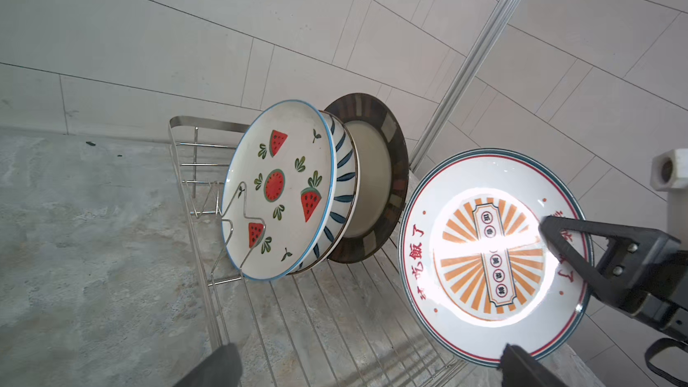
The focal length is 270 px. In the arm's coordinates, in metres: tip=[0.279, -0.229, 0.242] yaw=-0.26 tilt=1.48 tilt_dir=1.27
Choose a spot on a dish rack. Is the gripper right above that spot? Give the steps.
Dish rack: at (345, 364)
Spot straight below the gripper: below the picture
Offset right in the picture ≈ 0.079 m
Offset up in the picture ≈ 0.134 m
Picture right, in the arm's axes = (cos(yaw), sin(yaw)) = (cos(-0.26), sin(-0.26)) = (0.966, -0.257)
Picture up, in the arm's axes = (-sin(yaw), cos(yaw)) = (0.257, 0.966)
Move = offset right × picture right + offset up × picture up = 0.079 × (0.966, -0.257) + 0.134 × (0.257, 0.966) = (0.111, 0.109) m
Target = tip + move = (0.279, -0.229) + (0.111, 0.109) = (0.390, -0.120) m
Distance to move = √(0.111² + 0.109²) = 0.156 m
Lined up (within 0.02 m)? 0.156 ≥ 0.02, so no
